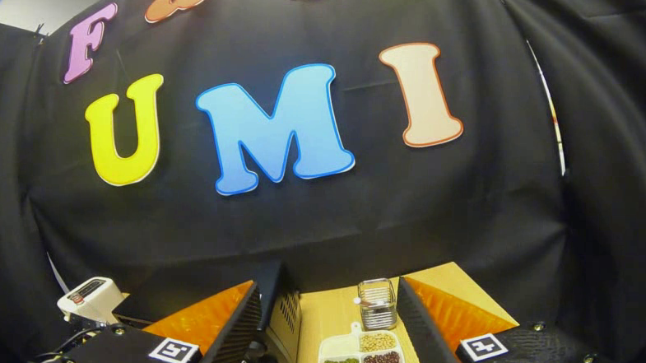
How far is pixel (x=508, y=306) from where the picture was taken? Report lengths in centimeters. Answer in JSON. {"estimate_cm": 60.6}
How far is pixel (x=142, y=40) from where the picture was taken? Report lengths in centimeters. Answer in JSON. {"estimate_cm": 51.7}
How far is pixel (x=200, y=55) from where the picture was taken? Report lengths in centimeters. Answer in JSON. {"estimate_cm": 54.5}
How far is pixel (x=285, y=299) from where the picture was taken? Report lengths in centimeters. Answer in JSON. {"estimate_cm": 45.0}
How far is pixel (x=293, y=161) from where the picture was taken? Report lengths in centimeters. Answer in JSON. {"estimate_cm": 59.5}
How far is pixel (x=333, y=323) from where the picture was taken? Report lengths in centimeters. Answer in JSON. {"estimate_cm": 51.1}
